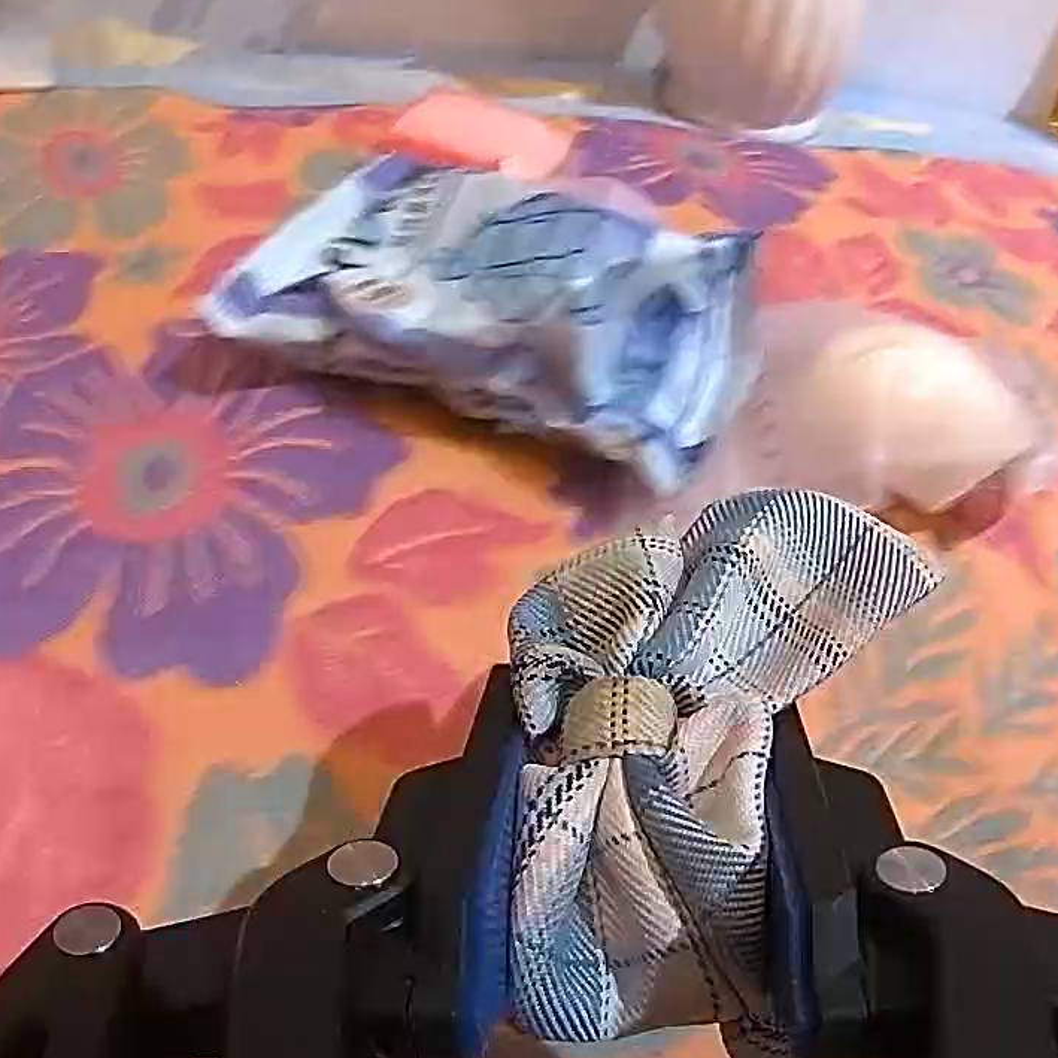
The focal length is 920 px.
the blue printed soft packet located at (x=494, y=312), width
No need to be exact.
about 59 mm
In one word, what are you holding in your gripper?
Bow
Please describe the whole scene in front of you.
A plaid fabric bow is held between the dark jaws of my gripper, above an orange cloth printed with large purple and pink flowers. A crinkled, pale blue printed packet lies on the cloth, with a blurry beige, rounded object to its right and a pinkish-red item behind it. The background is blurred.
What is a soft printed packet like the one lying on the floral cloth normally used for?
It is normally used to hold and protect a product inside it.
